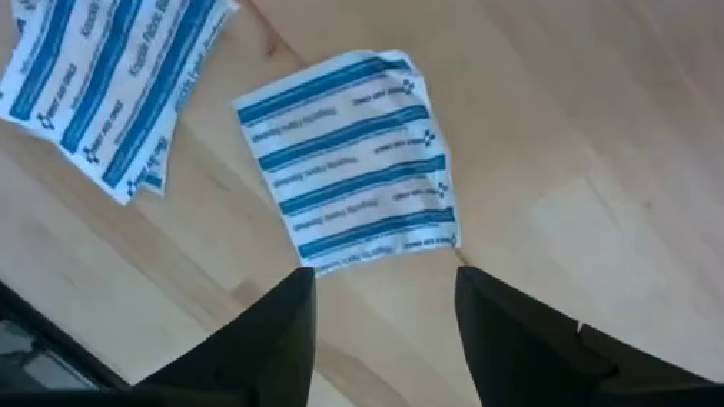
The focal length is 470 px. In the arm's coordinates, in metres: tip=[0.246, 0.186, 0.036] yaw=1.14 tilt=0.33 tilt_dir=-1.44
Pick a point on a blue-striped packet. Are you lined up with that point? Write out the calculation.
Blue-striped packet: at (349, 156)
Spot straight below the gripper: (425, 207)
Gap right in the image ≈ -0.024 m
Gap up in the image ≈ 0.014 m
Image right, in the arm's axes = (cos(yaw), sin(yaw)) = (cos(1.14), sin(1.14)) = (0.418, 0.909)
Image up, in the arm's axes = (-sin(yaw), cos(yaw)) = (-0.909, 0.418)
Move = gap right × image right + gap up × image up = -0.024 × (0.418, 0.909) + 0.014 × (-0.909, 0.418) = (-0.023, -0.016) m
Goal = tip + move = (0.246, 0.186) + (-0.023, -0.016) = (0.223, 0.170) m
Length of the move = √((-0.023)² + (-0.016)²) = 0.028 m
Lined up (within 0.02 m)? 0.028 ≥ 0.02, so no
